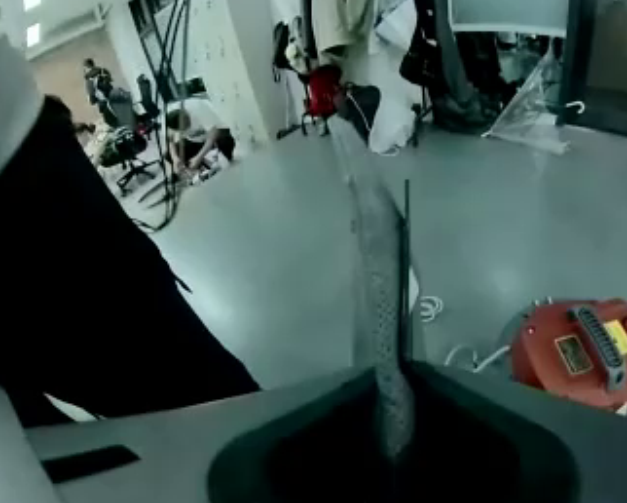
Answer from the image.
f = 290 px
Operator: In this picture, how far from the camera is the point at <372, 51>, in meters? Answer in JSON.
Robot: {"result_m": 1.616}
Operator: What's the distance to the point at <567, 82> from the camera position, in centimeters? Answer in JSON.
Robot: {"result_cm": 133.6}
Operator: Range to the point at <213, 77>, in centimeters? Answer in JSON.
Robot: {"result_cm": 281.8}
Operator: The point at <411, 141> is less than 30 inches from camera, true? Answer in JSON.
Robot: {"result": false}
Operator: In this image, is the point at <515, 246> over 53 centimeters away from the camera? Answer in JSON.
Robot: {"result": true}
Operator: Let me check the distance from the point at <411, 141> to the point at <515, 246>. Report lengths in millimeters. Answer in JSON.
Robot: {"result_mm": 1166}
